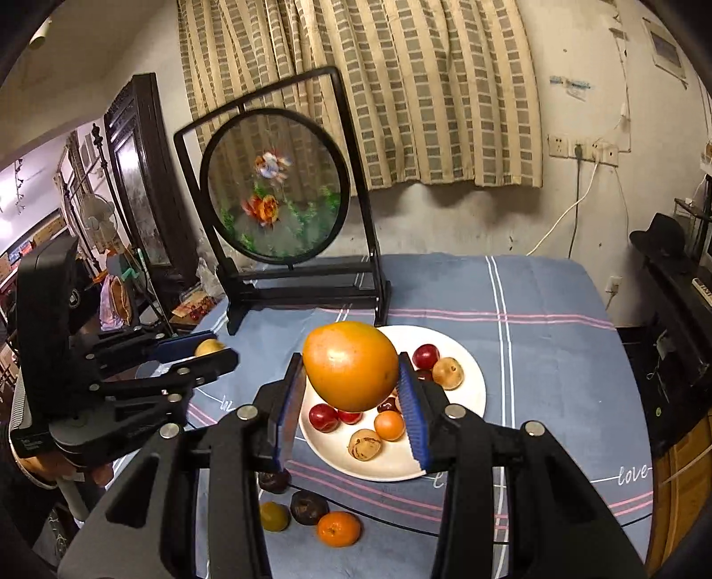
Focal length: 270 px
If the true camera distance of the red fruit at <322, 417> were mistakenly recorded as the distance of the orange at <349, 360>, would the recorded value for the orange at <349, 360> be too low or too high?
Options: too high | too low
too high
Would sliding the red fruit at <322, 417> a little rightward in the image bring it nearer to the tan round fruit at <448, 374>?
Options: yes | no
yes
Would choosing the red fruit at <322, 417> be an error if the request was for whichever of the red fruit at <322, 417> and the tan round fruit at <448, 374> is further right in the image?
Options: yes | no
yes
